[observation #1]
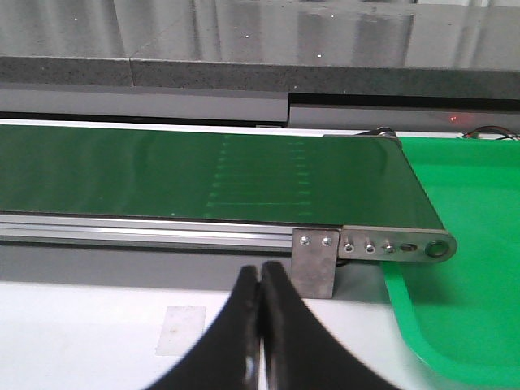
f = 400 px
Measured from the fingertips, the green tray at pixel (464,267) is 0.296 m away.
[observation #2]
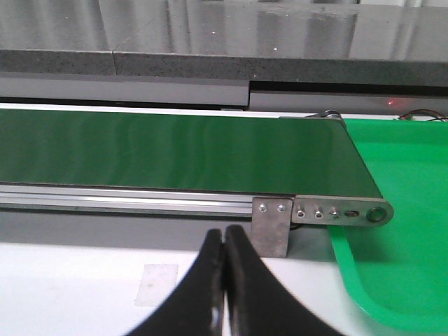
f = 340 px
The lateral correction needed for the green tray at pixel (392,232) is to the right.
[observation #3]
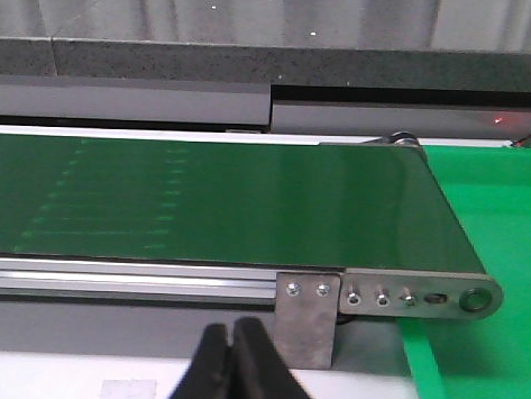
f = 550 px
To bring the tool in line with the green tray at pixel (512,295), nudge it right.
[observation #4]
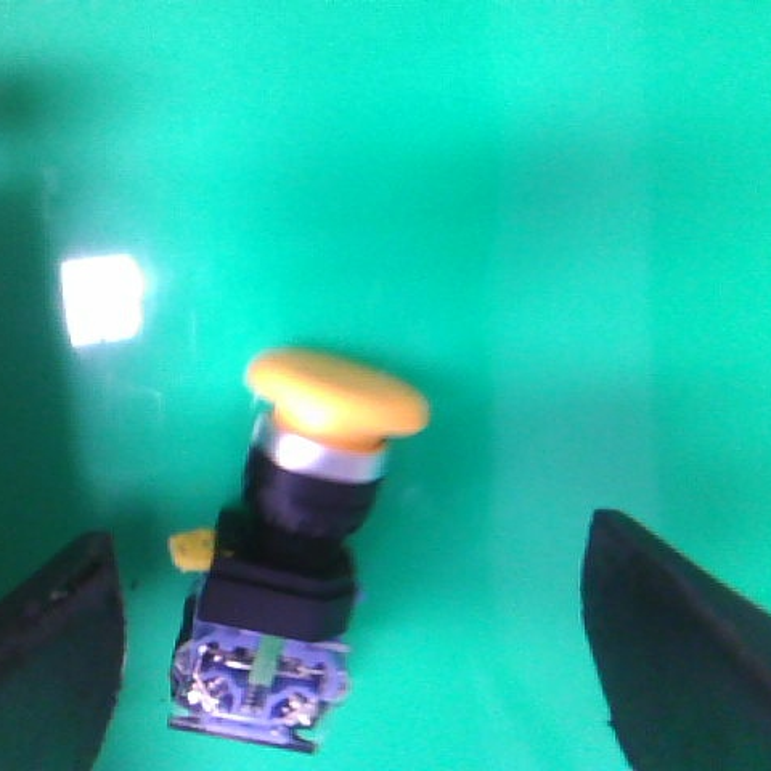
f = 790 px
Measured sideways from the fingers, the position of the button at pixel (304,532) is 0.011 m left.
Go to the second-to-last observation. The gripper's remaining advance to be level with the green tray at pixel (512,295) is 0.237 m.
